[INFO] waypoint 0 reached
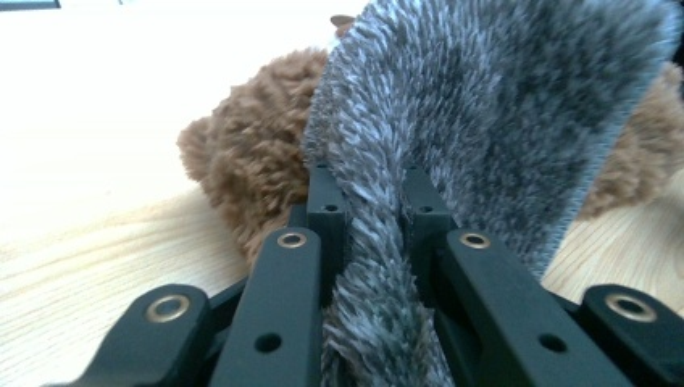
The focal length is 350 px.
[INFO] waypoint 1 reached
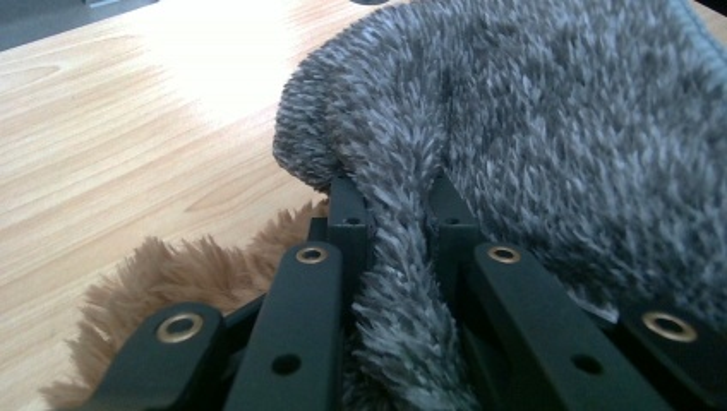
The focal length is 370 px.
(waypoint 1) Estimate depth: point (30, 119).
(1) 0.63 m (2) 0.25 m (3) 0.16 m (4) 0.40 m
2
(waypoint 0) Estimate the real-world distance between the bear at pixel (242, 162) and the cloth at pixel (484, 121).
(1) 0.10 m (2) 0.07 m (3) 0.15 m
1
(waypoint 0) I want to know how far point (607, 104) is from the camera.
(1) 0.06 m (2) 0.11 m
2
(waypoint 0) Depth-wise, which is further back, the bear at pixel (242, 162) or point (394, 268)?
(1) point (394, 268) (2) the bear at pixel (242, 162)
2
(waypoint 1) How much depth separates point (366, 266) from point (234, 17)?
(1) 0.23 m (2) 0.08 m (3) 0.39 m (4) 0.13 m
1
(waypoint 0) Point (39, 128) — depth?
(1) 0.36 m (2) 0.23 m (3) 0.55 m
2
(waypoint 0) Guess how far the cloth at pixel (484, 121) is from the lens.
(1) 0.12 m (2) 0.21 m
1
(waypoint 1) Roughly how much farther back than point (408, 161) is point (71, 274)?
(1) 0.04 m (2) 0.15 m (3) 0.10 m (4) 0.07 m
3
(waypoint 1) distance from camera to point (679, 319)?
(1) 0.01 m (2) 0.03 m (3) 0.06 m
3
